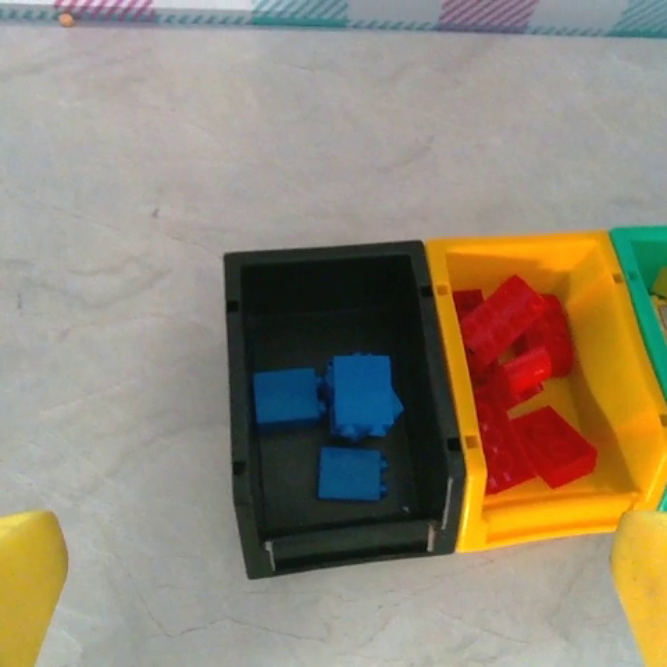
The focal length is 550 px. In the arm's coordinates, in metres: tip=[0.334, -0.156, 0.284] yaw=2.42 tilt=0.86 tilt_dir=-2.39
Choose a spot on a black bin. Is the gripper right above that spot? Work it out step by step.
Black bin: at (235, 417)
Where the gripper would land: (293, 557)
Error right in the picture ~ -0.033 m
Error up in the picture ~ 0.068 m
Picture right, in the arm's axes = (cos(yaw), sin(yaw)) = (cos(2.42), sin(2.42)) = (-0.751, 0.661)
Picture up, in the arm's axes = (-sin(yaw), cos(yaw)) = (-0.661, -0.751)
Move = error right * picture right + error up * picture up = -0.033 * (-0.751, 0.661) + 0.068 * (-0.661, -0.751) = (-0.020, -0.073) m
New position = tip + move = (0.334, -0.156) + (-0.020, -0.073) = (0.314, -0.229) m
Distance to move = sqrt((-0.020)**2 + (-0.073)**2) = 0.076 m
Lined up (within 0.02 m)? 0.076 >= 0.02, so no
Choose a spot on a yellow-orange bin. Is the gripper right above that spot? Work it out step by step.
Yellow-orange bin: at (634, 403)
Where the gripper would land: (293, 557)
Error right in the picture ~ 0.197 m
Error up in the picture ~ 0.082 m
Picture right, in the arm's axes = (cos(yaw), sin(yaw)) = (cos(2.42), sin(2.42)) = (-0.751, 0.661)
Picture up, in the arm's axes = (-sin(yaw), cos(yaw)) = (-0.661, -0.751)
Move = error right * picture right + error up * picture up = 0.197 * (-0.751, 0.661) + 0.082 * (-0.661, -0.751) = (-0.202, 0.069) m
New position = tip + move = (0.334, -0.156) + (-0.202, 0.069) = (0.132, -0.087) m
Distance to move = sqrt((-0.202)**2 + 0.069**2) = 0.213 m
Lined up (within 0.02 m)? 0.213 >= 0.02, so no
